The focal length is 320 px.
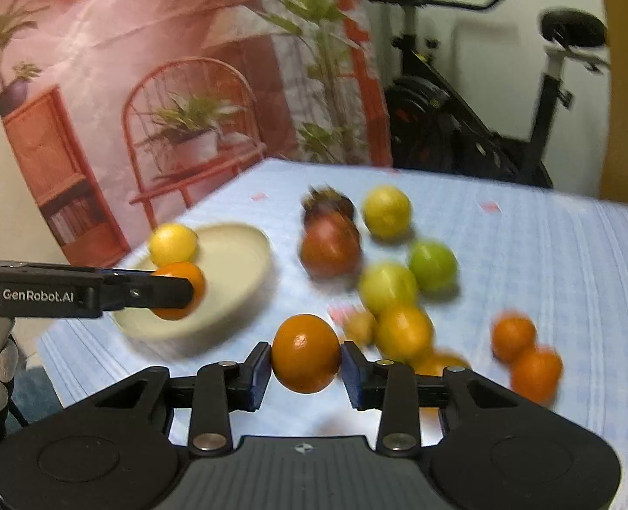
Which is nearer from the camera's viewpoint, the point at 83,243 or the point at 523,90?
the point at 83,243

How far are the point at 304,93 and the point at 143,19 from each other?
1.930 ft

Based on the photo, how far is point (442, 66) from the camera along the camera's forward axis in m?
1.232

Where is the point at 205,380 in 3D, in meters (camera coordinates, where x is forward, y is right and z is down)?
(0.082, -0.030, 0.035)

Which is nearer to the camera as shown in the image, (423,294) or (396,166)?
(423,294)

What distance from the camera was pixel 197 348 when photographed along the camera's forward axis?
281 millimetres

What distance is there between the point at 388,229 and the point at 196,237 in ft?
0.763

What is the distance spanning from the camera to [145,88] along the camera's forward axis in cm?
75.5

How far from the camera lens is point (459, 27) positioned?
40.91 inches

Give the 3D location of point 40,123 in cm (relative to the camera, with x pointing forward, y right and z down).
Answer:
(61.0, -75.5, -38.2)

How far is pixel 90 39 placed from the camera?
59.3cm

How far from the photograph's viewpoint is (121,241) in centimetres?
89.9

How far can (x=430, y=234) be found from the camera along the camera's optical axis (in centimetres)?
35.6

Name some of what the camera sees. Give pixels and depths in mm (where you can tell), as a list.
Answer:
- shallow cream plate (237, 261): 373 mm
- checked blue tablecloth (545, 252): 290 mm
- round yellow lemon (173, 245): 367 mm
- black exercise bike (480, 127)

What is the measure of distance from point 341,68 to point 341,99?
0.119 meters

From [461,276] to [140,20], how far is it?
0.998 m

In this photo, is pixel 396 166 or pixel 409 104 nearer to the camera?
pixel 409 104

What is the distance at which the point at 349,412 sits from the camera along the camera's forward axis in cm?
20.6
